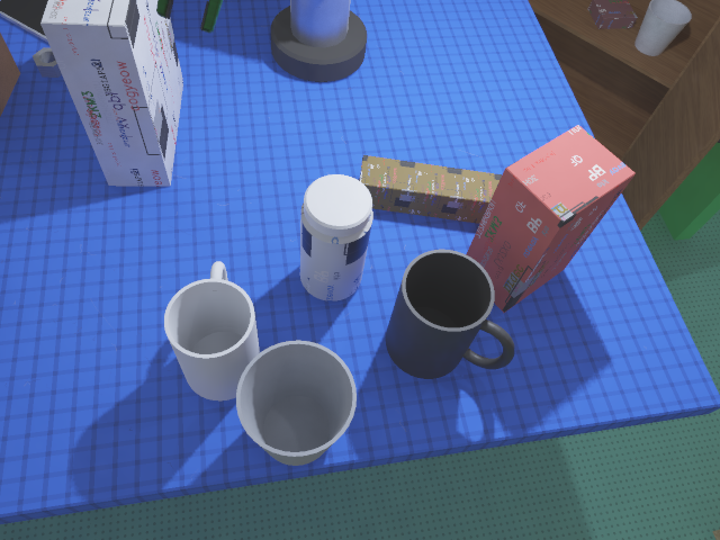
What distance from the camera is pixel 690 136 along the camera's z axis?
113.4 cm

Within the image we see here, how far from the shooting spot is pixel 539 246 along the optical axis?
511mm

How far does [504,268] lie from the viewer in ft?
1.863

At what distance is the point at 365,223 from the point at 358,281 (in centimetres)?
9.9

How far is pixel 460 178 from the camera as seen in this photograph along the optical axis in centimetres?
64.3

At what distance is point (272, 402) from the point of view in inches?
20.80

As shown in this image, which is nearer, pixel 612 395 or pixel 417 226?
pixel 612 395

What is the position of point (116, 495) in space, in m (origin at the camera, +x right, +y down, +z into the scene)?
(-0.199, 0.184, 0.488)

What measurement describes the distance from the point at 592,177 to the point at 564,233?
0.052 m

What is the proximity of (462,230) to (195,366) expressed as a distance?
1.082ft

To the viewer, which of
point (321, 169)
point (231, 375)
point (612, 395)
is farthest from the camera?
point (321, 169)

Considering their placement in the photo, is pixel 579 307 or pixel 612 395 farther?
pixel 579 307

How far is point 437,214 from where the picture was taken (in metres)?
0.657

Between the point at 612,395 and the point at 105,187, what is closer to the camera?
the point at 612,395

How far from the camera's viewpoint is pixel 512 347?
499 mm

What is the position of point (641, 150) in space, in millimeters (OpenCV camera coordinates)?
(644, -274, 1368)

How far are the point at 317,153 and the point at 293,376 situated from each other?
0.291 m

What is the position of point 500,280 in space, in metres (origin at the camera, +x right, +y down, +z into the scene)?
(0.137, 0.010, 0.584)

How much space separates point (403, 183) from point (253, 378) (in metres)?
0.270

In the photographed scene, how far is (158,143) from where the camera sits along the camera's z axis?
593mm

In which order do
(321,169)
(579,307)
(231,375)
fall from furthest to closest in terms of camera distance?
(321,169)
(579,307)
(231,375)

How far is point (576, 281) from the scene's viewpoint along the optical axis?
0.636 meters

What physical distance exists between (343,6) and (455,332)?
43.6cm
